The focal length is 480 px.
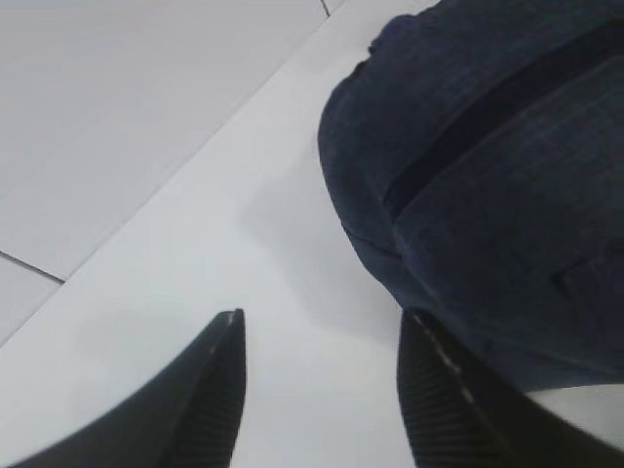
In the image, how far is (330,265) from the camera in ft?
1.28

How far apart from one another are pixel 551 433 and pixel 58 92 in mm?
445

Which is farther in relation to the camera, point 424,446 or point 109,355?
point 109,355

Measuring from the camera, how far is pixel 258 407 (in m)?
0.36

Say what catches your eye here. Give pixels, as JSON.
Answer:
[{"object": "bag", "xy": [487, 195]}]

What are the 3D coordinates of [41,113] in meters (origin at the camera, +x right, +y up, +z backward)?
(-0.230, 0.089, -0.413)

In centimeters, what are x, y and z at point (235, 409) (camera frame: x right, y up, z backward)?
(-1.7, -4.3, -10.8)

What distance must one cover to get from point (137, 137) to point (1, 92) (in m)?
0.12

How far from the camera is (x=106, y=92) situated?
1.421 feet

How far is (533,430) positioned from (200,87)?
0.47m

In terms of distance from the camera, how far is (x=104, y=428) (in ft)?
0.23

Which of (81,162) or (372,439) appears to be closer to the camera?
(372,439)

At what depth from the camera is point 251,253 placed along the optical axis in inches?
17.00

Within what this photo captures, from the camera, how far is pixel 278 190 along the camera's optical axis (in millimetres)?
455

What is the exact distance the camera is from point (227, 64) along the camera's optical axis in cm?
48.8

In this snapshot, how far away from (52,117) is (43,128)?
0.041ft

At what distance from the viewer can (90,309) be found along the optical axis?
48.1 cm

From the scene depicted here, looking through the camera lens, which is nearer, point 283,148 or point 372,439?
point 372,439
